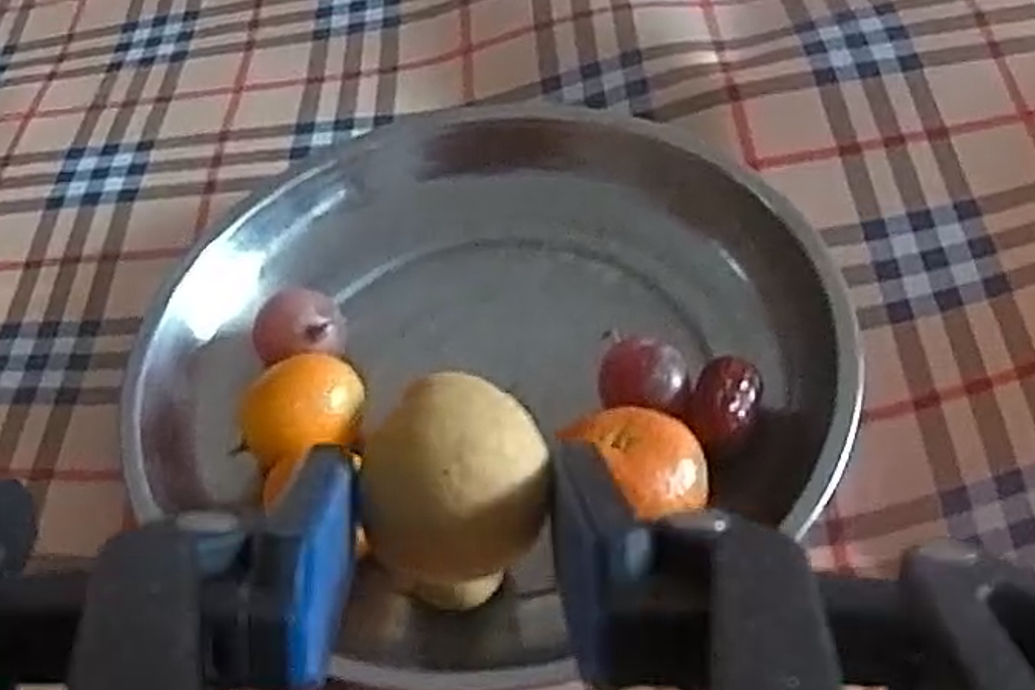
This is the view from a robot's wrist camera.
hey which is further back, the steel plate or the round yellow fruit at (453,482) steel plate
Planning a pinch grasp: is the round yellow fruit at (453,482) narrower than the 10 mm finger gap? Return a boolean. false
